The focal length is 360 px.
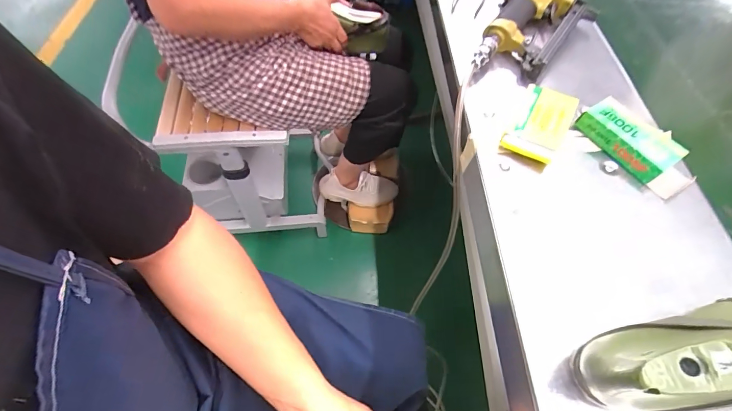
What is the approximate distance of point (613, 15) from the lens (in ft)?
2.237

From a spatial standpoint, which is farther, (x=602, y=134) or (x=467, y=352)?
(x=467, y=352)

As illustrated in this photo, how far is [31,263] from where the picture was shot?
0.614 feet

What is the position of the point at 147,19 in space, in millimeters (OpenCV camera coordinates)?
(-399, -341, 666)

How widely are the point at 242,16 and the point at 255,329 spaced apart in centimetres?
45.0

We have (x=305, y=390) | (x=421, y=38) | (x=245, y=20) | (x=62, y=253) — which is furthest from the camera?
(x=421, y=38)

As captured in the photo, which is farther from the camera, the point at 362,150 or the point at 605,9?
the point at 362,150

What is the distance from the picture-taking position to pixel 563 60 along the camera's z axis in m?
0.510

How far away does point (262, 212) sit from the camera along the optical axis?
1.055 m

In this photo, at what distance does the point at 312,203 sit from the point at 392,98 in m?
0.587

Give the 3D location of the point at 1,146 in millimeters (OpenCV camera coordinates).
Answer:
(-179, -29, 179)

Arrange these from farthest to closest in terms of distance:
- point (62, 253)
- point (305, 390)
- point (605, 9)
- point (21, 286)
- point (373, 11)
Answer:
1. point (373, 11)
2. point (605, 9)
3. point (305, 390)
4. point (62, 253)
5. point (21, 286)

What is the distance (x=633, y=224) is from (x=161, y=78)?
1.058 m

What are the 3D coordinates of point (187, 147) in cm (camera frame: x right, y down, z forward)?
(-39.2, -12.7, 80.1)

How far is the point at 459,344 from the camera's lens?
1.370 metres

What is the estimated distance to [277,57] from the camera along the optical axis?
2.357 feet

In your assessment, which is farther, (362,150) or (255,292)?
(362,150)

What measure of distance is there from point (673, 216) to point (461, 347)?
109.9 centimetres

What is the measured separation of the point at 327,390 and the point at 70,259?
0.251 metres

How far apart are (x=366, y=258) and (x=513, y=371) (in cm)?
70.2

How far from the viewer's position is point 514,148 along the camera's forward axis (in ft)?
1.389

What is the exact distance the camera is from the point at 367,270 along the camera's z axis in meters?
1.160

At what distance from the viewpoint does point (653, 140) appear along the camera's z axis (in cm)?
41.1
